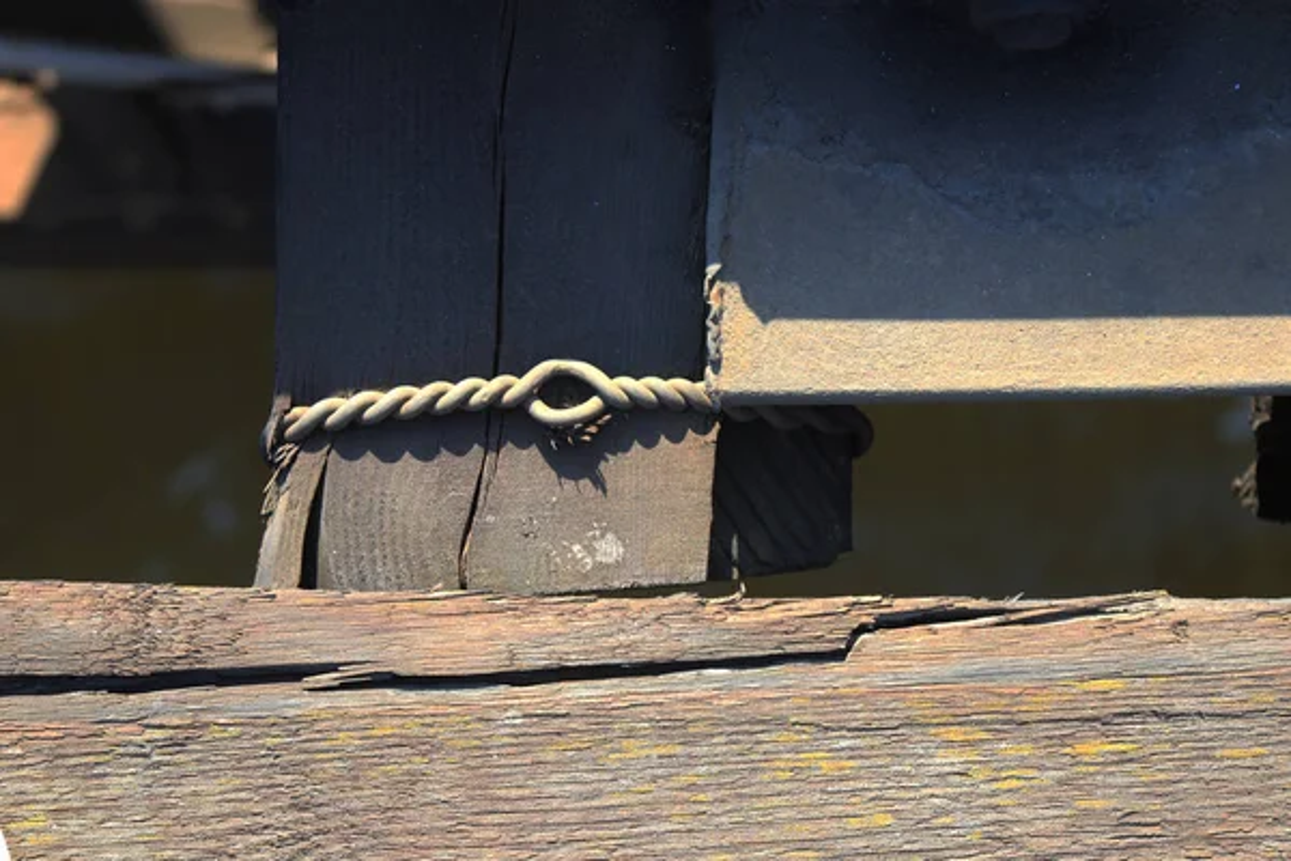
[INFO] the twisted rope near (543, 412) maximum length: 33.0 centimetres
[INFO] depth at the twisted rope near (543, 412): 111.3 centimetres
